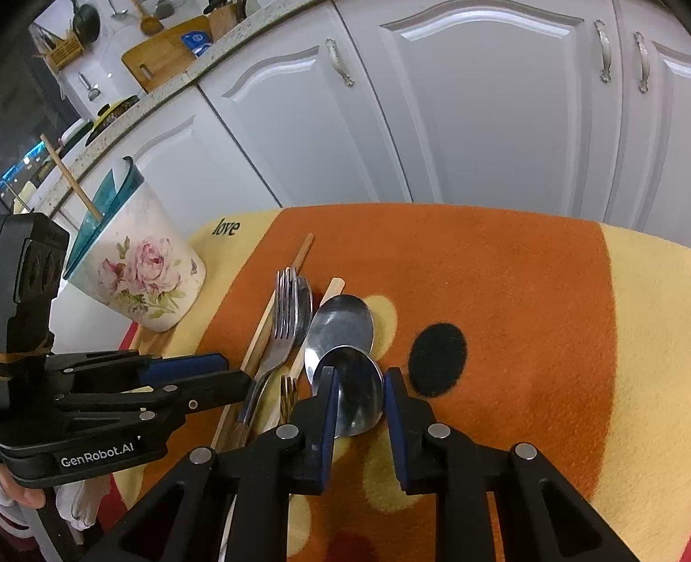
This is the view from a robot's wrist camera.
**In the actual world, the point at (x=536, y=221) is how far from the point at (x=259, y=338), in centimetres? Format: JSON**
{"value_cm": 19.0}

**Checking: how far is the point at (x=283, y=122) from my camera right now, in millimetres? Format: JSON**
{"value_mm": 601}

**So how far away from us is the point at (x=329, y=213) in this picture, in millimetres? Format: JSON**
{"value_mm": 230}

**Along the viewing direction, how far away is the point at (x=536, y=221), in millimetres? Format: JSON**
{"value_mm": 145}

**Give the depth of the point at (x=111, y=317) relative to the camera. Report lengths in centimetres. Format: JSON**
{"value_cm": 49.8}

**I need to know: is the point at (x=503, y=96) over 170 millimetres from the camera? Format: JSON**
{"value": true}

